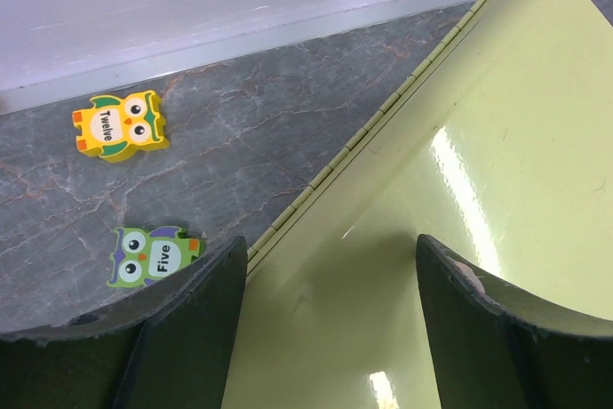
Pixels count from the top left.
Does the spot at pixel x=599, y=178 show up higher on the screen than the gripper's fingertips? Yes.
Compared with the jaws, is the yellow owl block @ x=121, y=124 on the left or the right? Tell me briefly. Left, I think.
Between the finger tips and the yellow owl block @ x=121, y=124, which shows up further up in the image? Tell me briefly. The yellow owl block @ x=121, y=124 is further up in the image.
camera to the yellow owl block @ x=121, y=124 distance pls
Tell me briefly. 322 mm.
